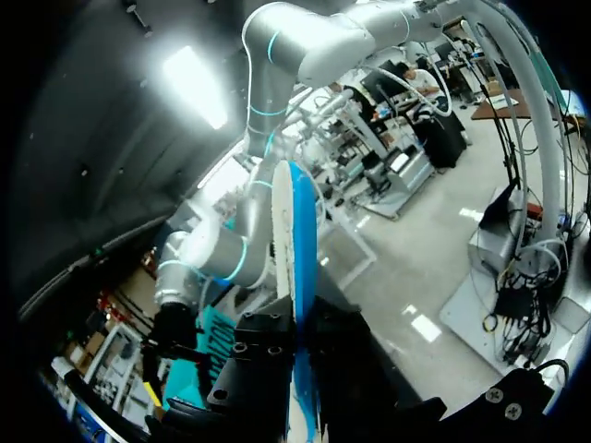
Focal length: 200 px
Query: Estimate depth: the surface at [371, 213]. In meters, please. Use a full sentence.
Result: The surface at [371, 213] lies at roughly 2.029 m from the camera.
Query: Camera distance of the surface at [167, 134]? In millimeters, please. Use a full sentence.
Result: Along the camera's viewing axis, the surface at [167, 134] is 2537 mm out.
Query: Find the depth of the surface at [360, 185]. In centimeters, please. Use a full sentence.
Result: The surface at [360, 185] sits 271.3 cm from the camera.
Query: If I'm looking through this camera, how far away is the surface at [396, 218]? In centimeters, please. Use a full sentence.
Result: From where the picture was taken, the surface at [396, 218] is about 163.9 cm away.
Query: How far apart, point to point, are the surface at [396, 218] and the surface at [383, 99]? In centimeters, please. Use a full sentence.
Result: The actual distance between the surface at [396, 218] and the surface at [383, 99] is close to 124.1 cm.
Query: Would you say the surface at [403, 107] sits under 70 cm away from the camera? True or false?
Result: False.
